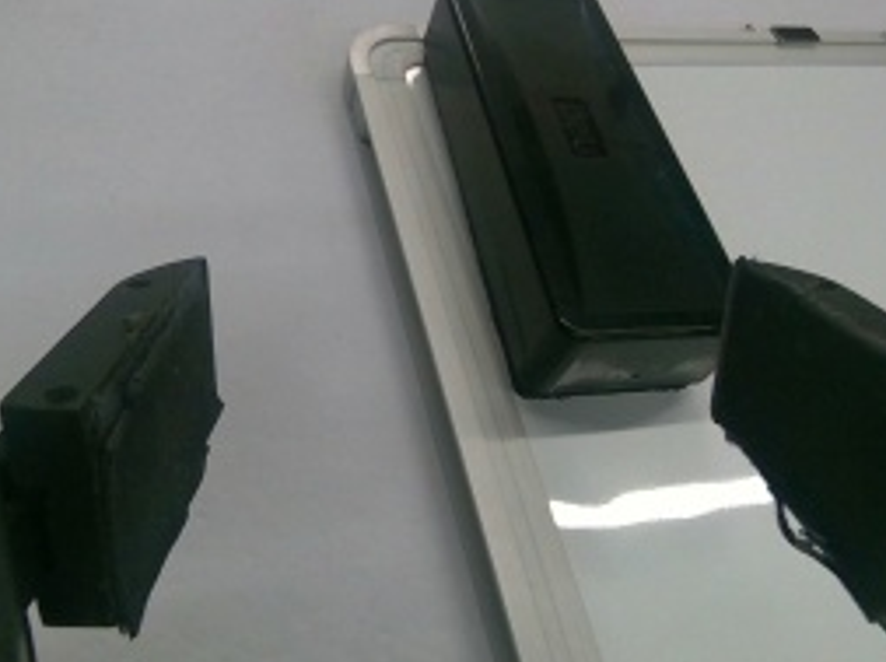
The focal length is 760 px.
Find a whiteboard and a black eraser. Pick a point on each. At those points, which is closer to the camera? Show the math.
Whiteboard: at (870, 194), depth ≈ 25.0 cm
Black eraser: at (572, 211), depth ≈ 17.4 cm
Depths: 17.4 < 25.0
Closer: black eraser
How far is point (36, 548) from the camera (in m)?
0.070
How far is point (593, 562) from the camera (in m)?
0.164
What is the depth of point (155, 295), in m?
0.086
